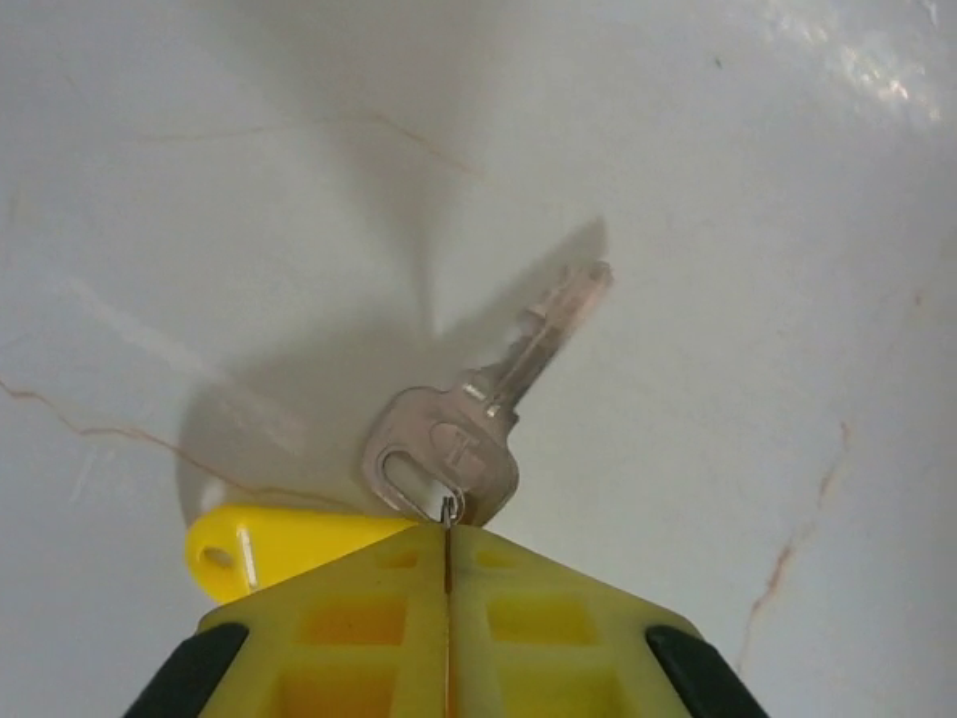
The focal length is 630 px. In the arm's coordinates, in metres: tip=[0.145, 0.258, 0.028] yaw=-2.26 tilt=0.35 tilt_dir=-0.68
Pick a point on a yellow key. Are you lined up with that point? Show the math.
Yellow key: at (467, 429)
Going straight down, the gripper lands at: (448, 517)
Error right in the image ≈ 0.004 m
Error up in the image ≈ 0.016 m
Image right, in the arm's axes = (cos(yaw), sin(yaw)) = (cos(-2.26), sin(-2.26)) = (-0.636, -0.772)
Image up, in the arm's axes = (-sin(yaw), cos(yaw)) = (0.772, -0.636)
Move = error right × image right + error up × image up = 0.004 × (-0.636, -0.772) + 0.016 × (0.772, -0.636) = (0.010, -0.013) m
Target = tip + move = (0.145, 0.258) + (0.010, -0.013) = (0.155, 0.245) m
Length of the move = √(0.010² + (-0.013)²) = 0.016 m
Lined up (within 0.02 m)? 0.016 < 0.02, so yes
